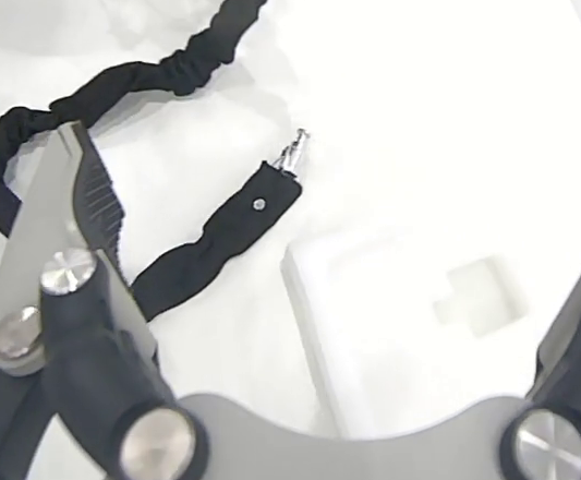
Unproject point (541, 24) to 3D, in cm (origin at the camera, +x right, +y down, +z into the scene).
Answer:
(22.1, -18.5, 41.8)

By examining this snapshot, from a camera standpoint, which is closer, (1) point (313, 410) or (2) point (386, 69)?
(1) point (313, 410)

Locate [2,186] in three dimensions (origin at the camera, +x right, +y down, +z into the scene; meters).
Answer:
(-0.178, -0.035, 0.354)

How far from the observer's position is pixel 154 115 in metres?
0.384

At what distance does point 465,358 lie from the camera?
1.040 ft

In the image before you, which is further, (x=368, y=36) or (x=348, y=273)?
(x=368, y=36)

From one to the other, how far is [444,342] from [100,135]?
0.263 meters

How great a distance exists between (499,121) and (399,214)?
12.0 centimetres

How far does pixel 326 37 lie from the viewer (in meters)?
0.403

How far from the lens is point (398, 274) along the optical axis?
1.067 ft

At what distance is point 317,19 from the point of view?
0.407 m

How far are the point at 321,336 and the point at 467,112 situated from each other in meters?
0.202

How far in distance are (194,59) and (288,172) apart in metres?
0.109

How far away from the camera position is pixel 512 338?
322 millimetres

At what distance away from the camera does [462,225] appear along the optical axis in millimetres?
334

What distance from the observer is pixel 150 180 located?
37.1 cm

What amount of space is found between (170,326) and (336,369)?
0.104 meters

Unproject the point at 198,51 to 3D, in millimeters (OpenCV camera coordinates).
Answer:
(-71, -133, 374)

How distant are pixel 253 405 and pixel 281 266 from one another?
7.8cm

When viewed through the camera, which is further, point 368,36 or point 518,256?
point 368,36

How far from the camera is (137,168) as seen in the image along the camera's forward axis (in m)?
0.373
